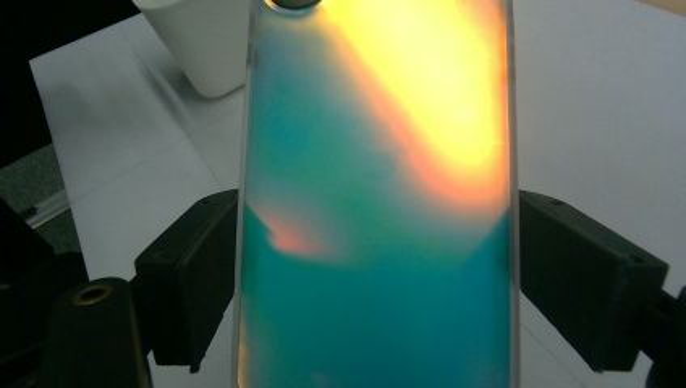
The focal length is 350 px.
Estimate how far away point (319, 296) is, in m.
0.078
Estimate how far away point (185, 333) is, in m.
0.066
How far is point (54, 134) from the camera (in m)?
0.333
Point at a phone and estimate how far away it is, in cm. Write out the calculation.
Position in the image: (377, 291)
Edges: (241, 193), (512, 193)
Size in pixels = 512 - 241 = 271 px
True size ≈ 6.3 cm
Depth = focal length × true size / size in pixels = 350 × 6.3 / 271 = 8.1 cm
